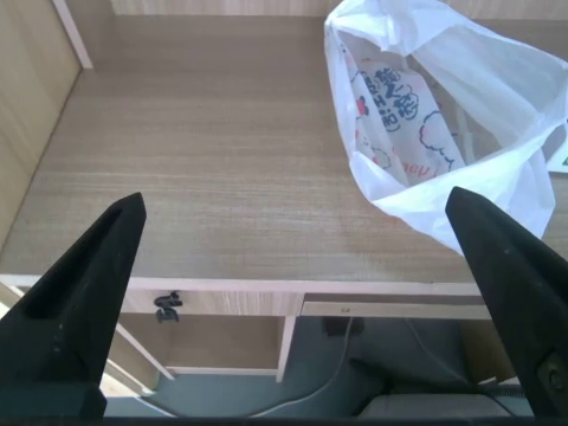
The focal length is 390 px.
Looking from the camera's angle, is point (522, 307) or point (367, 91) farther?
point (367, 91)

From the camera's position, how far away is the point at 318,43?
23.32 inches

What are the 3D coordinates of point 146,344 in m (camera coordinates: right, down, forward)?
(-0.258, 0.247, 0.713)

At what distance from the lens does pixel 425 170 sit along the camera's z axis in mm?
444

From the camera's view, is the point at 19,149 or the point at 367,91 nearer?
the point at 19,149

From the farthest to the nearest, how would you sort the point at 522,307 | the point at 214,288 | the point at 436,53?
1. the point at 436,53
2. the point at 214,288
3. the point at 522,307

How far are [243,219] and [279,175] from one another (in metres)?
0.071

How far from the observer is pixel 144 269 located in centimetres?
36.9

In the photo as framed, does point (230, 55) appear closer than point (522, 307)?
No

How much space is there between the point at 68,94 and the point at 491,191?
499 millimetres

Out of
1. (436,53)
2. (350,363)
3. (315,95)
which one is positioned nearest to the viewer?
(436,53)

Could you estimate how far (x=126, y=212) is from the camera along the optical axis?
0.362 ft

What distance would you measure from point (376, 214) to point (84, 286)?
1.201 feet

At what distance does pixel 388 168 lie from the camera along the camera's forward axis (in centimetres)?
43.8

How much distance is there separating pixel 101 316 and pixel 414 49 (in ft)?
1.631

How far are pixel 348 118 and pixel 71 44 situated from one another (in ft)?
1.225

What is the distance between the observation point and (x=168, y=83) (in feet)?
1.713

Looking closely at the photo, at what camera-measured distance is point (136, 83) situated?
1.701ft

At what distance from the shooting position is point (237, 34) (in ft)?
1.946

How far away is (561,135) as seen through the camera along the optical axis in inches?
17.39

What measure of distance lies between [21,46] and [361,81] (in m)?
0.379

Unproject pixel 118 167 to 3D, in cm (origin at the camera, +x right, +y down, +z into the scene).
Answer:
(-18.8, -5.1, 43.6)

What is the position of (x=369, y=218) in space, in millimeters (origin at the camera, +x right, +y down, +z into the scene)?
(87, 6, 419)
